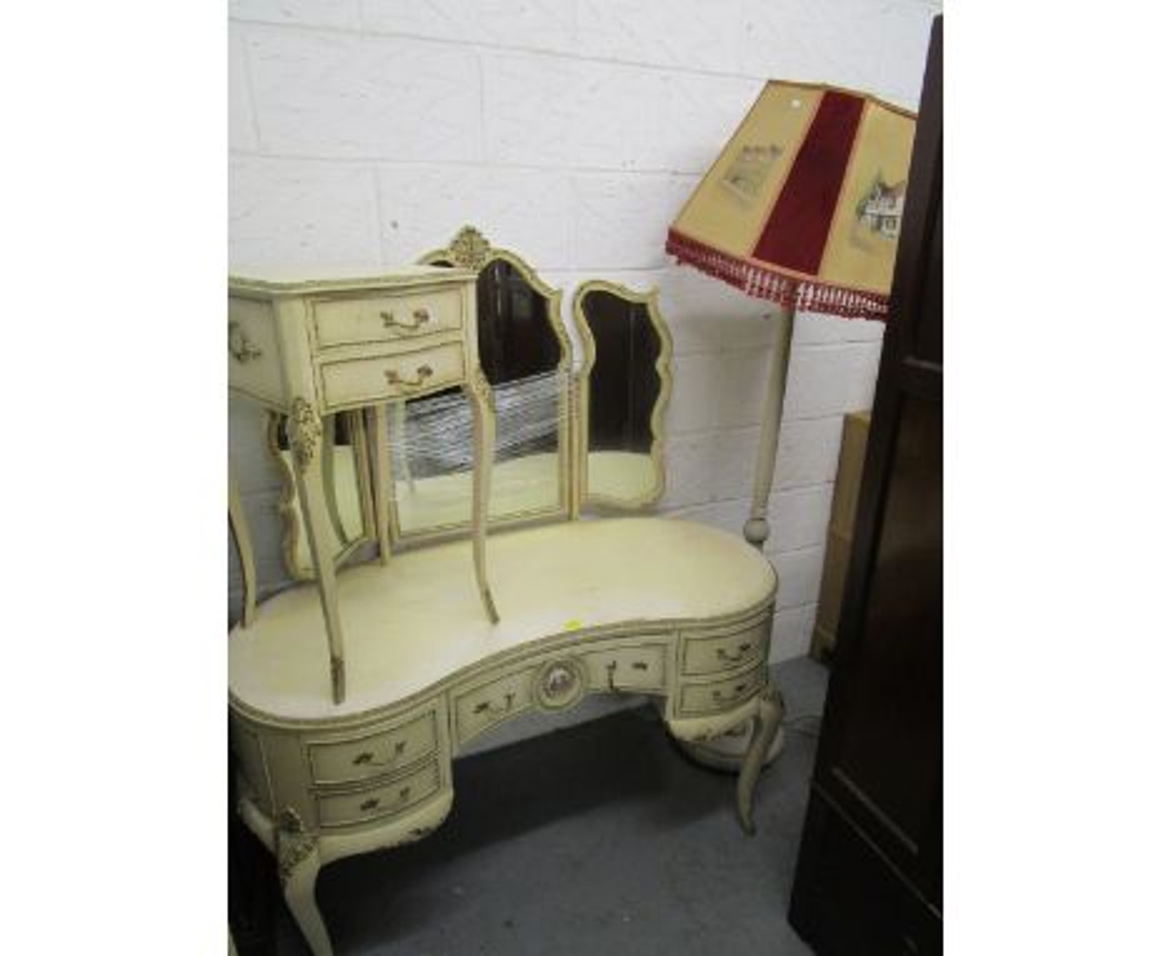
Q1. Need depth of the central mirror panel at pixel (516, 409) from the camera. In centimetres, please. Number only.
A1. 186.2

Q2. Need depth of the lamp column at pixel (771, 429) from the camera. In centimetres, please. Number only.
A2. 200.3

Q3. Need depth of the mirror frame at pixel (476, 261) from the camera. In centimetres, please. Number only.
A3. 172.0

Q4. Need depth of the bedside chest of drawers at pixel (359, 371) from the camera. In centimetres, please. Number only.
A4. 135.0

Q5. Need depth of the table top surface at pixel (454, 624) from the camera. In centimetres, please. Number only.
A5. 163.9

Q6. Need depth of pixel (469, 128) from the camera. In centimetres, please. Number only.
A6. 167.1

